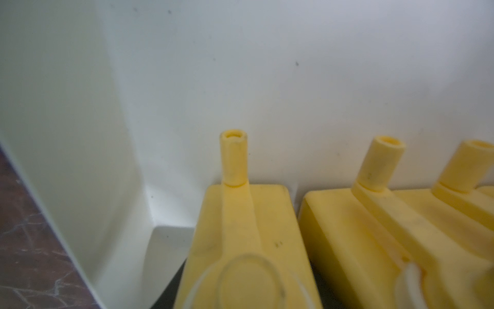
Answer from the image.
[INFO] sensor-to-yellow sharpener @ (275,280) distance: 0.049 m.
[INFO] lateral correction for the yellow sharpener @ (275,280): Right: 0.008 m.
